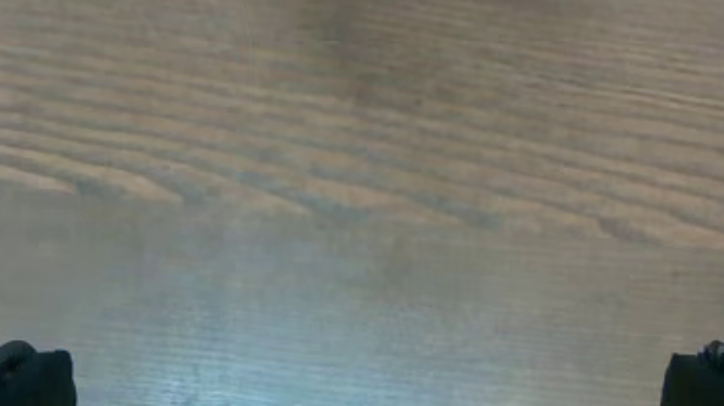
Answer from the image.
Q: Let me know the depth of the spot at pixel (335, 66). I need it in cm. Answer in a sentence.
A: The spot at pixel (335, 66) has a depth from the camera of 38.8 centimeters.
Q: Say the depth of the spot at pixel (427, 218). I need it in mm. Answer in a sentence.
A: The estimated depth of the spot at pixel (427, 218) from the camera is 386 millimeters.
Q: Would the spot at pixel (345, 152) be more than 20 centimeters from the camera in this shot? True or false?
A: True.
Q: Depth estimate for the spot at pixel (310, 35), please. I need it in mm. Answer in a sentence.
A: The distance from the camera to the spot at pixel (310, 35) is 389 millimeters.
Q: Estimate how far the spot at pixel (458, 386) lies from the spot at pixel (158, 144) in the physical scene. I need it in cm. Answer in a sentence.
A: The straight-line distance between the spot at pixel (158, 144) and the spot at pixel (458, 386) is 21.7 centimeters.
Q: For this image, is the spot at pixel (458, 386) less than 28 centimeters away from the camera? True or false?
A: False.
